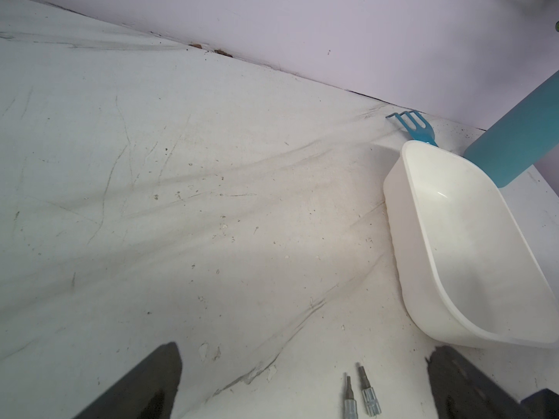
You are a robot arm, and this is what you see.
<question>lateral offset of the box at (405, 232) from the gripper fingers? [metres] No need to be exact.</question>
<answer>0.11m right.</answer>
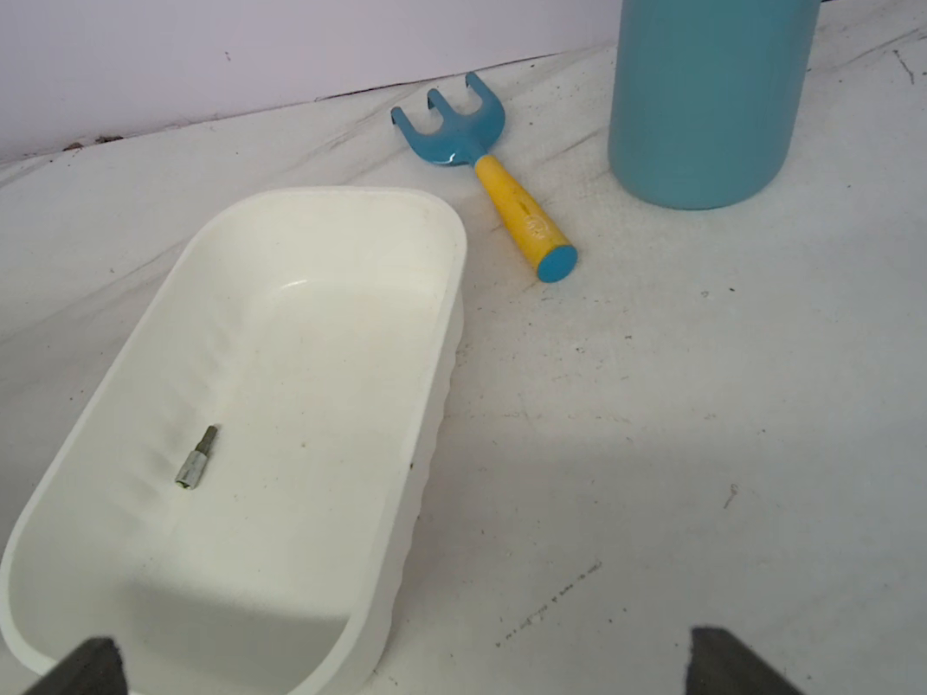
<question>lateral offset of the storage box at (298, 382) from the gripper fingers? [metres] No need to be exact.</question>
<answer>0.06m left.</answer>
